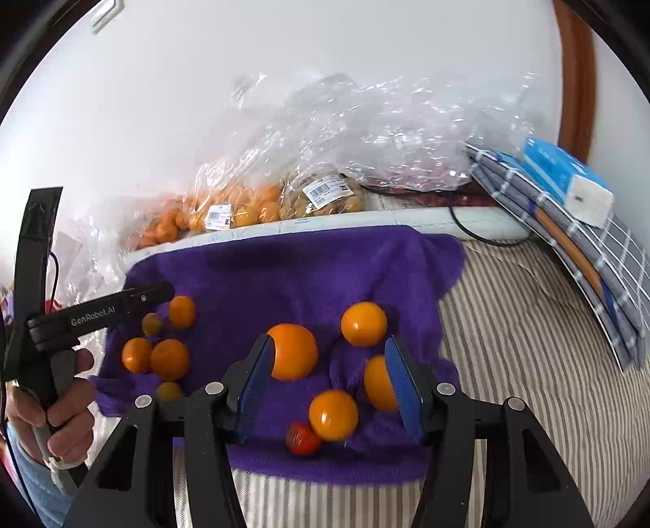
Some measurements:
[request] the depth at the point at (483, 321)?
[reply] 19 centimetres
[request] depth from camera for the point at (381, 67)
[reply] 26 centimetres
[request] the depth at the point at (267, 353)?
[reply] 10 centimetres
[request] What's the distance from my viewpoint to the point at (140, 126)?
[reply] 29 centimetres
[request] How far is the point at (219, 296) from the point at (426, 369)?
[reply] 23 centimetres
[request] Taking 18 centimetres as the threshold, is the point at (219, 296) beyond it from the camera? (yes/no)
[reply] yes
